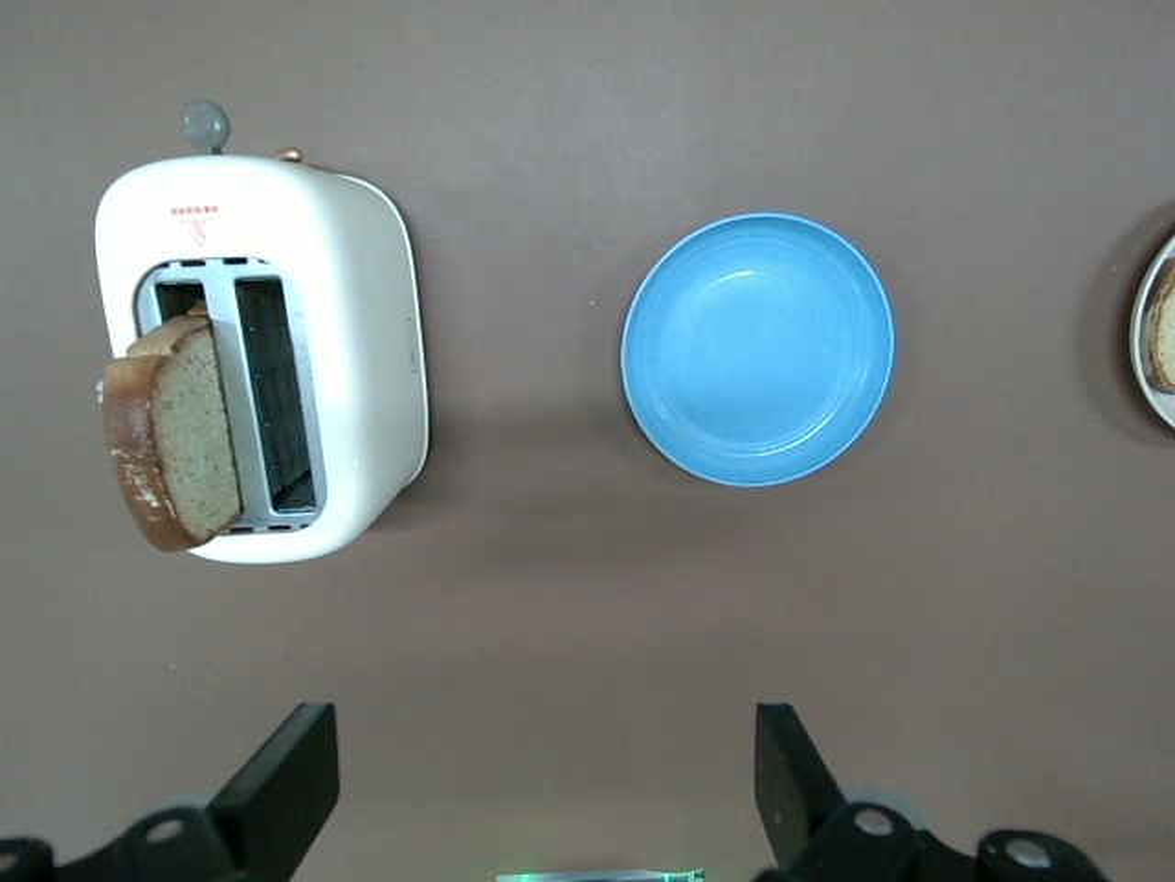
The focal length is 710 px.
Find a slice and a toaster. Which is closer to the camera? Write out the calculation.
Slice: pixel (166, 414), depth ~ 32.4 cm
Toaster: pixel (290, 248), depth ~ 36.2 cm
Depths: 32.4 < 36.2
Answer: slice
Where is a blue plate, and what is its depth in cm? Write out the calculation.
Location: (757, 353)
Opposite edges: (623, 362), (892, 337)
Span in the image = sqrt((892 - 623)**2 + (362 - 337)**2) = 270 px
True span ~ 19.6 cm
Distance from the camera = focal length * true span / span in the image = 710 * 19.6 / 270 = 51.5 cm
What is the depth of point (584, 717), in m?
0.616
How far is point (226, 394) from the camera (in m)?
0.383
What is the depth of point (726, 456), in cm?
54.7
